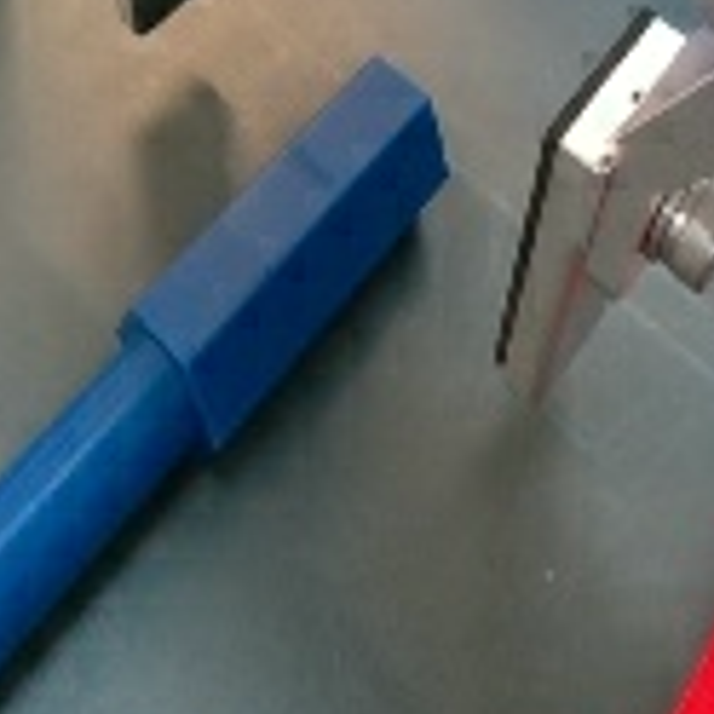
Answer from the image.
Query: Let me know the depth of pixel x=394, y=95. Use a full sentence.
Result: From where the picture was taken, pixel x=394, y=95 is about 14.5 cm away.
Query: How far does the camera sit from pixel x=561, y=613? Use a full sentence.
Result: The depth of pixel x=561, y=613 is 13.1 cm.
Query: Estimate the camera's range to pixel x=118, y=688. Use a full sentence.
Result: The estimated depth of pixel x=118, y=688 from the camera is 12.1 cm.
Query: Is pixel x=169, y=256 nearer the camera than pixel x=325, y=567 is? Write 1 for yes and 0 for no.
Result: 0
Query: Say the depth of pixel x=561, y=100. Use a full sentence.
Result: Along the camera's viewing axis, pixel x=561, y=100 is 17.7 cm out.
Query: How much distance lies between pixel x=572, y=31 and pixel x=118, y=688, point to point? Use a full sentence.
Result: Measured in 3D, the distance from pixel x=572, y=31 to pixel x=118, y=688 is 13.1 cm.
